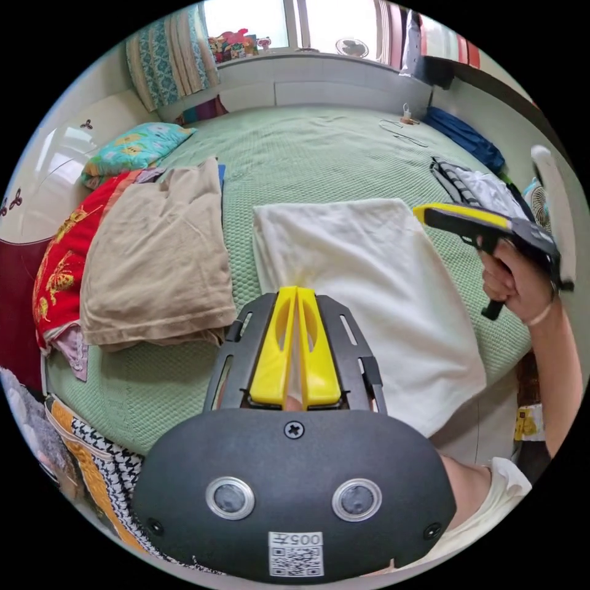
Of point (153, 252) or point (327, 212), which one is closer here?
point (153, 252)

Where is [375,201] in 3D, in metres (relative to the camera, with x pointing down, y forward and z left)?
(-0.178, 0.268, -0.142)

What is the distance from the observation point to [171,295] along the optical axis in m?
0.161

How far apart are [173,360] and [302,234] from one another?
0.257 meters

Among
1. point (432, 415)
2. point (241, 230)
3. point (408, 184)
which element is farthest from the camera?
point (408, 184)

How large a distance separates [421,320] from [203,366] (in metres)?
0.299

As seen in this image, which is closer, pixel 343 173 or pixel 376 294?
pixel 376 294

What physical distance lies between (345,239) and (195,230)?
20.8cm

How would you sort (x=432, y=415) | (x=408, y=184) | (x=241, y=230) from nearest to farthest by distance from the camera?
(x=432, y=415), (x=241, y=230), (x=408, y=184)

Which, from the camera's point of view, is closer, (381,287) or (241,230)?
(381,287)

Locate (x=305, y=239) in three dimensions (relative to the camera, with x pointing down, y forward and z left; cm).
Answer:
(-8.1, 22.8, -1.1)

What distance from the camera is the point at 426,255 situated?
23.3 centimetres

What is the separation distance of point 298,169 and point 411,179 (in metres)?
0.294

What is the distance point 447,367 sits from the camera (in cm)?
17.7

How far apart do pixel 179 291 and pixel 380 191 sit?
0.398 meters

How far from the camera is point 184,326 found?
16.4 centimetres

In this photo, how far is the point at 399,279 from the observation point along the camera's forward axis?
0.723ft

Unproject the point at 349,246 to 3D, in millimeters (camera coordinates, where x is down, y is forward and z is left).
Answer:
(-76, 236, -74)

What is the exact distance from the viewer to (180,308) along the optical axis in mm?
162

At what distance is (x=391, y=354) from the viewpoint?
19.0cm

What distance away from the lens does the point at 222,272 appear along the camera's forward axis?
190 millimetres

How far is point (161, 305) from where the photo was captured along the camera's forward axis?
0.157 meters

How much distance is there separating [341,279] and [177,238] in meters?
0.223
